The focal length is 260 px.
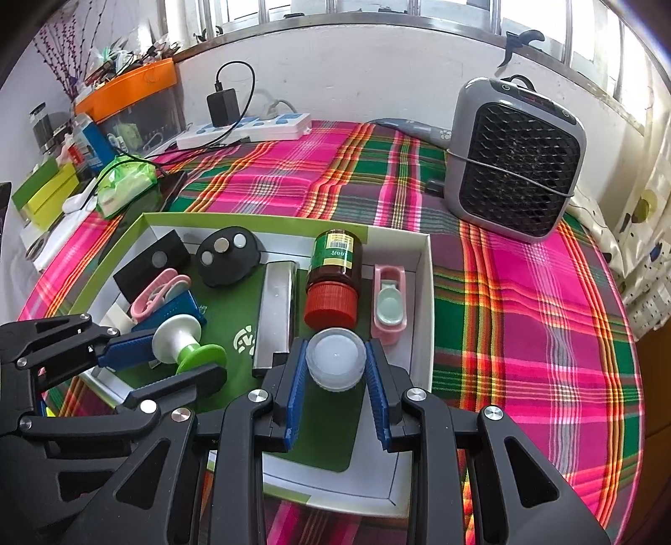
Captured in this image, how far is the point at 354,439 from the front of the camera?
10.7 centimetres

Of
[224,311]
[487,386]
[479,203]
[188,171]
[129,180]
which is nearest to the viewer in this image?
[487,386]

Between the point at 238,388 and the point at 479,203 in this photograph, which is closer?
the point at 238,388

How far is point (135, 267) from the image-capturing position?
0.15 m

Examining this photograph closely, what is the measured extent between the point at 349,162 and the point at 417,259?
18.1 centimetres

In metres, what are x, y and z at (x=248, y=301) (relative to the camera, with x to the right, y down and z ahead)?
(-0.055, 0.013, 0.158)

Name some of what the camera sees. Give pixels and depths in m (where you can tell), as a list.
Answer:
- orange bin (130, 88)
- black adapter (223, 105): 0.325 m
- clear round jar (336, 364)
- plaid cloth (524, 302): 0.150 m
- green-rimmed tray (424, 294)
- grey fan heater (514, 162): 0.141 m

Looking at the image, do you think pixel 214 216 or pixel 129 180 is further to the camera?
pixel 129 180

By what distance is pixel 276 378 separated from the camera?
90 mm

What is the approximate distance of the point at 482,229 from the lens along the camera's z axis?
7.84 inches

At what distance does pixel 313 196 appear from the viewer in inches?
8.99

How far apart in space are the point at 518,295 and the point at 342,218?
154 millimetres

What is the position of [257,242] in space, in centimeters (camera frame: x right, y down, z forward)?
(-5.3, -2.7, 17.2)

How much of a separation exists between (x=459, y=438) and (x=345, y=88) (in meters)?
0.48

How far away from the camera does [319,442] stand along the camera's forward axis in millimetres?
107

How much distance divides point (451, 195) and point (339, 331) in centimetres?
15.6

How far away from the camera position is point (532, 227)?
0.546 feet

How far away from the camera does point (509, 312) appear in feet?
0.48
